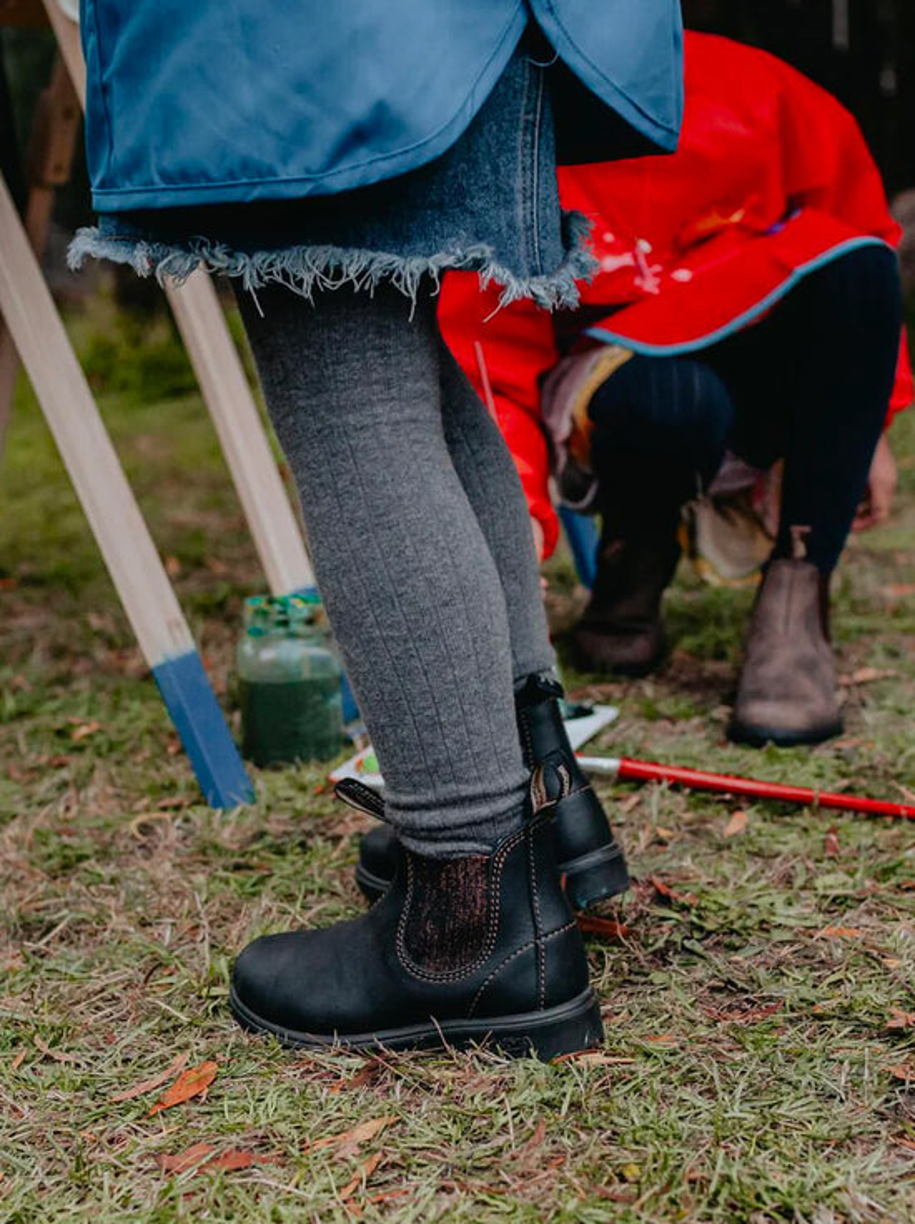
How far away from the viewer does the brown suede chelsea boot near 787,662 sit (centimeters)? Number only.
156.5
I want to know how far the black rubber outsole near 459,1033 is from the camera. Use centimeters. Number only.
108.7
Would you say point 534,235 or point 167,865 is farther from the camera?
point 167,865
